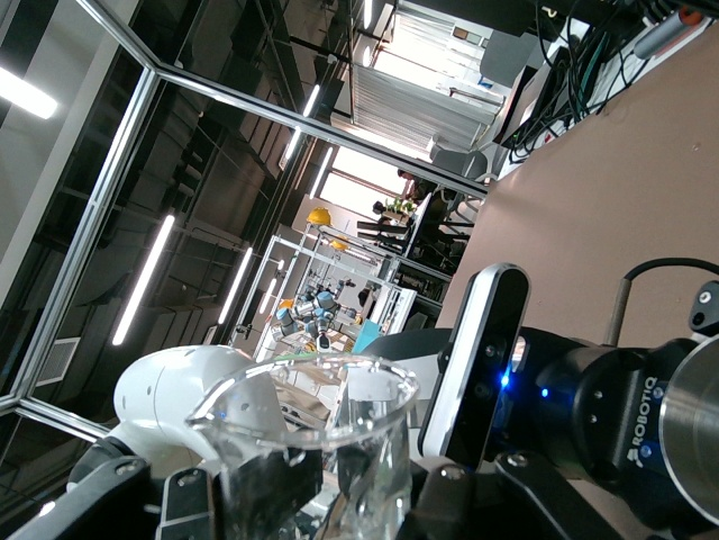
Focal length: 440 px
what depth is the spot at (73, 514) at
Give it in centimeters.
9 cm

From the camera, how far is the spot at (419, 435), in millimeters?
211 mm

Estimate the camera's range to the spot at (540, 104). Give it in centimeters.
102 cm

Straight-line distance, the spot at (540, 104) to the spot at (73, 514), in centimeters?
113 cm

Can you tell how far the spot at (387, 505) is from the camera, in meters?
0.10 m

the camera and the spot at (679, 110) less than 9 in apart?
no

